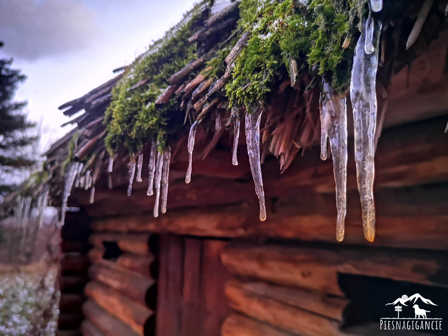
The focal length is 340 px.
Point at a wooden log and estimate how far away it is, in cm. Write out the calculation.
Position in the image: (330, 265)
Edge pixels: (223, 261), (445, 268)
Span in the image = √((445 − 223)² + (268 − 261)²) = 222 px
True span ≈ 110.0 cm
Distance from the camera = focal length × true span / span in the image = 340 × 110.0 / 222 = 168.5 cm
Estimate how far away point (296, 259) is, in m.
1.796
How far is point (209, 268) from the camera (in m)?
2.450
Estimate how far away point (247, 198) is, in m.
2.092
